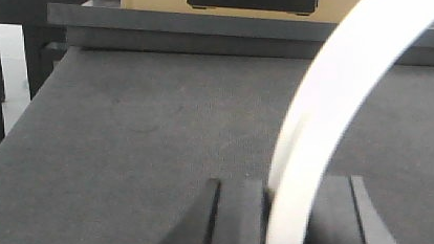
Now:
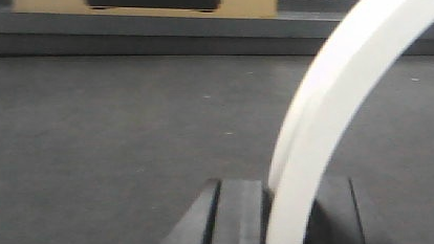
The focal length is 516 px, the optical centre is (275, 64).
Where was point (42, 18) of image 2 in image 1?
[145, 15]
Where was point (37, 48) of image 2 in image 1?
[138, 44]
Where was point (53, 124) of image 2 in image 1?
[158, 120]
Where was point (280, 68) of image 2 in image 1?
hidden
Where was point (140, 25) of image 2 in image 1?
[237, 26]
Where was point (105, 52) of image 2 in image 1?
[201, 51]
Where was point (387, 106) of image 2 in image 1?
out of view
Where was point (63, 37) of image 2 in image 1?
[163, 34]
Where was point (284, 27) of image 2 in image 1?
hidden
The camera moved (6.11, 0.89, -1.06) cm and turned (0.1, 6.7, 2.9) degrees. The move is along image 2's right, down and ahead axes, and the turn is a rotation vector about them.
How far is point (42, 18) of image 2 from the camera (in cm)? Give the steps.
Match in image 1: (145, 15)
Lens distortion: small
Without the rotation = (145, 15) rotated by (-0.1, -6.7, -2.9) degrees = (76, 23)
Parallax in x = 76 - 42 = 34 px
Pixels from centre = 76 - 275 = -199 px
Depth = (focal length · move right - pixels from centre · move ahead) / parallax = (516 · 6.11 - (-199) · (-1.06)) / 34 = (3152.76 - 210.94) / 34 = 2941.82 / 34 = 86.5 cm
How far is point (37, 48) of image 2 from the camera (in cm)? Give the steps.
Match in image 1: (138, 44)
Lens distortion: small
Without the rotation = (138, 44) rotated by (-0.1, -6.7, -2.9) degrees = (70, 53)
Parallax in x = 70 - 37 = 33 px
Pixels from centre = 70 - 275 = -205 px
Depth = (focal length · move right - pixels from centre · move ahead) / parallax = (516 · 6.11 - (-205) · (-1.06)) / 33 = (3152.76 - 217.3) / 33 = 2935.46 / 33 = 89.0 cm
